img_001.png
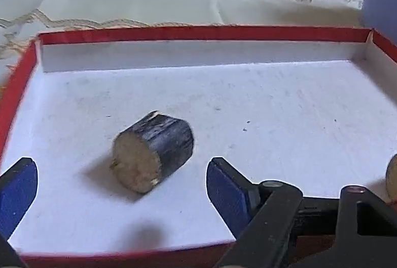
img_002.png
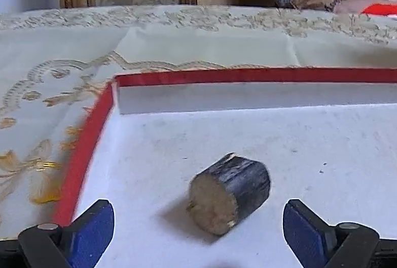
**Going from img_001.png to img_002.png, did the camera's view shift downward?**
no

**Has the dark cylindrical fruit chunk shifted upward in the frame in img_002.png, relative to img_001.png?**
no

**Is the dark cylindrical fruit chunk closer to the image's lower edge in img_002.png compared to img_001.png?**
yes

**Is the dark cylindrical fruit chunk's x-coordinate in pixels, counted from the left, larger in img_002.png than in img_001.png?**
yes

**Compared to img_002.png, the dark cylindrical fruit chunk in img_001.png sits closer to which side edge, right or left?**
left

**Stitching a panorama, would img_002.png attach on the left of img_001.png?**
yes

